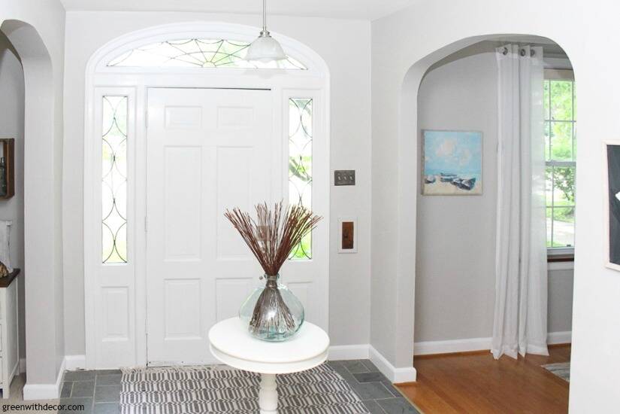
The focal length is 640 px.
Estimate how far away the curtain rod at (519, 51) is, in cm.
481.2
